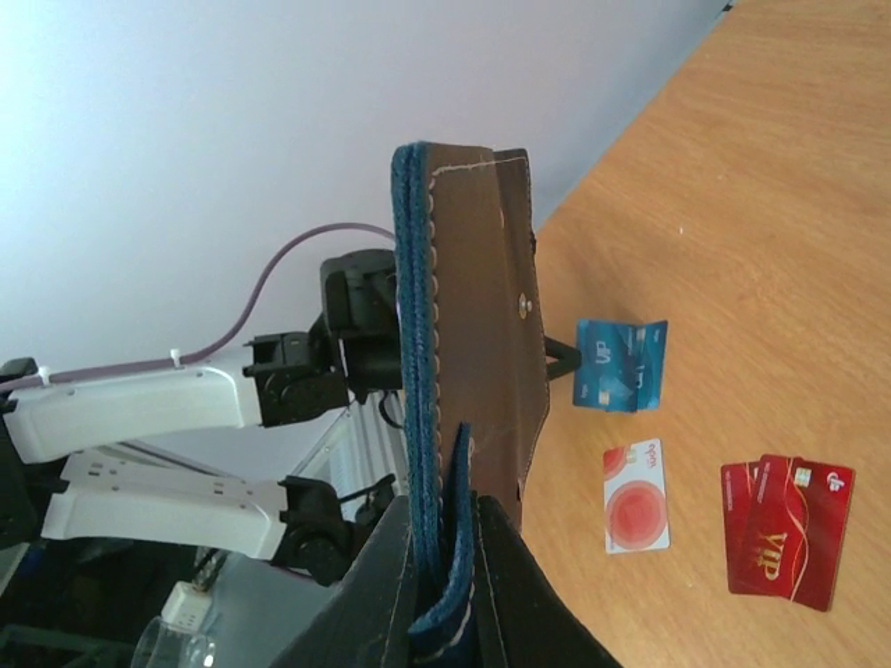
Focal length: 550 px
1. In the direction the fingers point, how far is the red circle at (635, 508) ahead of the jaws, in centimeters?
25.1 cm
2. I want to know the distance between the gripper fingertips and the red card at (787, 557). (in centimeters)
33.3 cm
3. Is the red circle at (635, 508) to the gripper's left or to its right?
Right
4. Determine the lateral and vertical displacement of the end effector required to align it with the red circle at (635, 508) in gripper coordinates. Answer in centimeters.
Right by 14.8 cm, down by 23.8 cm
